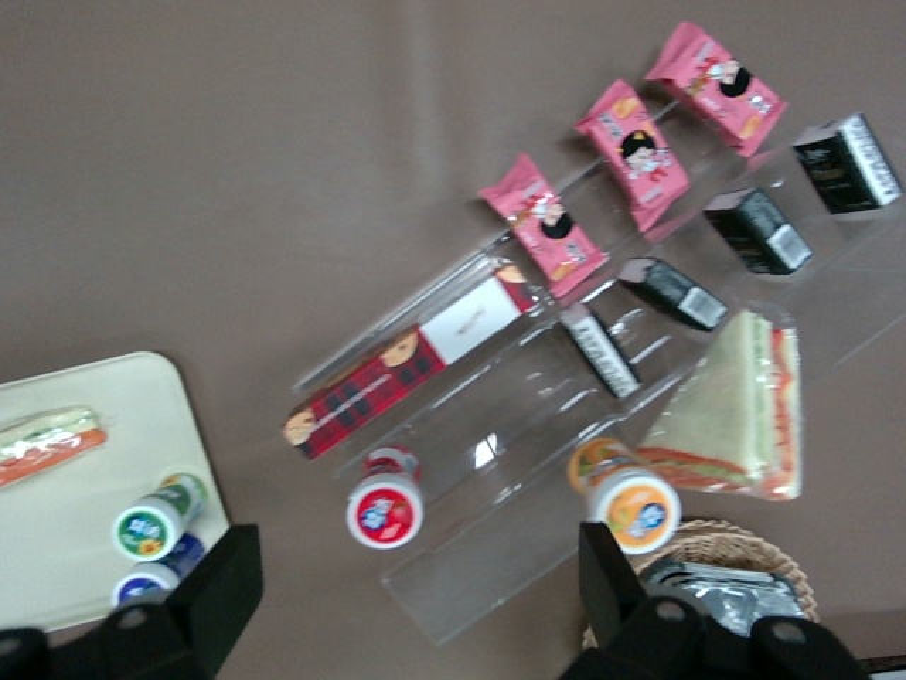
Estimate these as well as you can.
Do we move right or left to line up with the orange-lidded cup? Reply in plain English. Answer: Going by the photo, right.
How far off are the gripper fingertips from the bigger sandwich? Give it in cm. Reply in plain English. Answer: The fingertips are 28.2 cm from the bigger sandwich.
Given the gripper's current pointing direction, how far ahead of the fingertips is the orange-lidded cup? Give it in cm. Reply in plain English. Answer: Approx. 18.9 cm.
